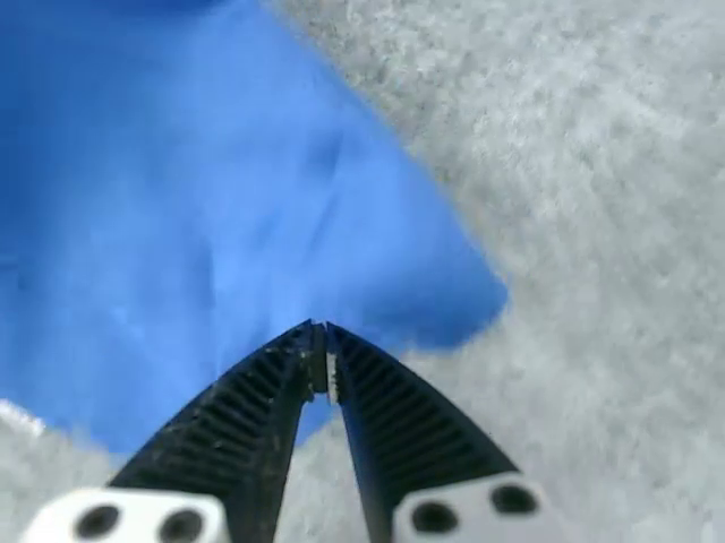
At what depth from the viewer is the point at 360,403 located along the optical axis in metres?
0.10

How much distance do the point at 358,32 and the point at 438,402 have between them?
0.10 m

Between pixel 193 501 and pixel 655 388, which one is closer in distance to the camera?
pixel 193 501

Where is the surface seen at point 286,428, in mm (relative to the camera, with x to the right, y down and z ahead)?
(-14, 33, 104)

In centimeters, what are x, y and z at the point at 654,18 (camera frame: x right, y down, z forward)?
(8.0, -6.6, 13.8)

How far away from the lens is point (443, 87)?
0.15 meters

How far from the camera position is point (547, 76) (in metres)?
0.14

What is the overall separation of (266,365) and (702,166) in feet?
0.45

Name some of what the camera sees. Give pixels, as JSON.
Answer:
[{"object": "blue shirt", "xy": [204, 169]}]

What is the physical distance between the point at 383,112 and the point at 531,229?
0.06 metres

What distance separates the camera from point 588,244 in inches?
6.46

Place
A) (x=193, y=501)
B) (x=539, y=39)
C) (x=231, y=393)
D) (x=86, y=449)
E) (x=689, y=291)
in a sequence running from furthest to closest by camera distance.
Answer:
(x=86, y=449) > (x=689, y=291) > (x=539, y=39) > (x=231, y=393) > (x=193, y=501)

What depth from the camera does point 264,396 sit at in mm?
104

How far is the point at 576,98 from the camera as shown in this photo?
0.483ft

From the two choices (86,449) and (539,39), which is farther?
(86,449)

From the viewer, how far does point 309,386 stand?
124 millimetres

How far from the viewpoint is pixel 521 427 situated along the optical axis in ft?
0.63

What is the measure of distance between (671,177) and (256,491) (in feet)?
0.48
